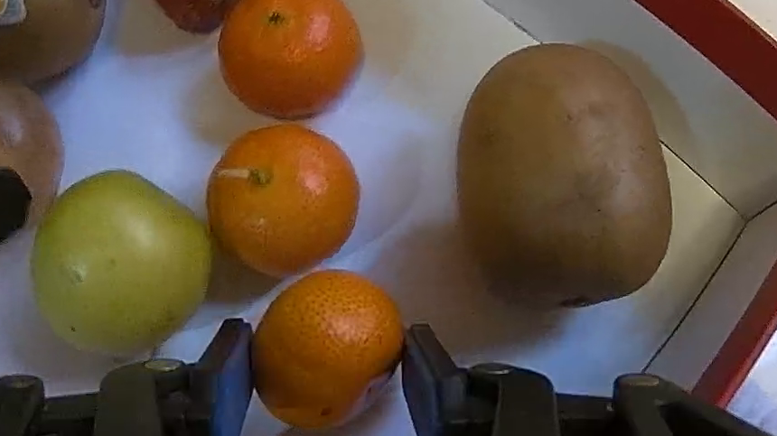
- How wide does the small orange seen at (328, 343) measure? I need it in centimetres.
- approx. 3.4 centimetres
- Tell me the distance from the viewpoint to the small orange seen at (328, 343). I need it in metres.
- approx. 0.125 metres
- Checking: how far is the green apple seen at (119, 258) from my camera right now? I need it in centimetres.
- approx. 14.7 centimetres
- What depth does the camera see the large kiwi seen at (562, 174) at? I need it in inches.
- approx. 5.6 inches
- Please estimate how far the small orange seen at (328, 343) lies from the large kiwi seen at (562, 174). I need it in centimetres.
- approx. 6.3 centimetres
